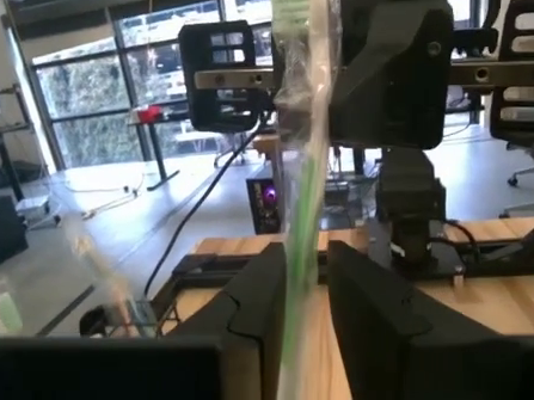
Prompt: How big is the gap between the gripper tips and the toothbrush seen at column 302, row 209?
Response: 1.4 cm

